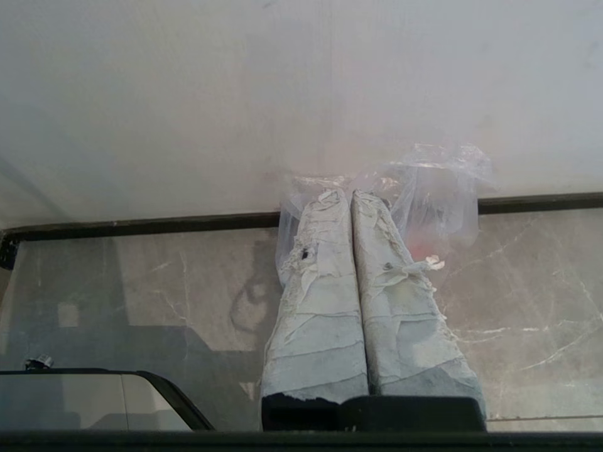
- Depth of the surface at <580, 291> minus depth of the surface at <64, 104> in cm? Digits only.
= 18.9
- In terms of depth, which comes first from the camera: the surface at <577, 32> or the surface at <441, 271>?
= surface at <577, 32>
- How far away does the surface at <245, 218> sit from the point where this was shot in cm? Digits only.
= 79.9
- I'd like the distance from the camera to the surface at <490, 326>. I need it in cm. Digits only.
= 67.7
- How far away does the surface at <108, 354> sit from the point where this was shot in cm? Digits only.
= 71.9
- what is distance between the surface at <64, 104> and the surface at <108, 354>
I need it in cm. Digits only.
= 43.7
